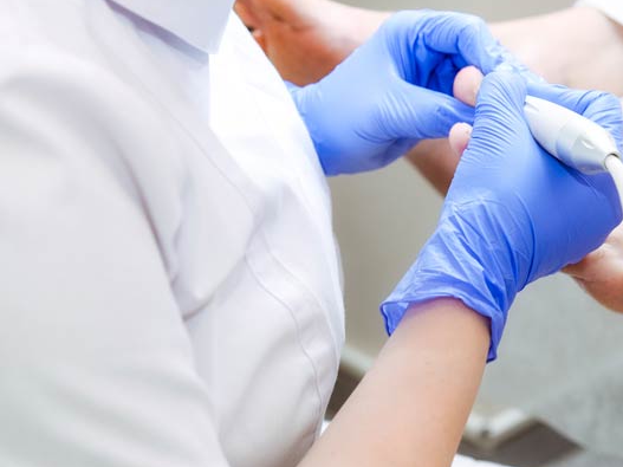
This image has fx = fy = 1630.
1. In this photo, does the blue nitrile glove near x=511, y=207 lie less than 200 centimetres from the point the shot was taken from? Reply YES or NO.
YES
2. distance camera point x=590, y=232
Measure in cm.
Around 93.3 centimetres
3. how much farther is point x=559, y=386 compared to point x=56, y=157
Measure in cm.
Around 61.4 centimetres
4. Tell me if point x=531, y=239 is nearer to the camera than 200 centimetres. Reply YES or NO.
YES
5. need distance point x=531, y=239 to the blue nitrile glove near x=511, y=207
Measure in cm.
Around 2.4 centimetres
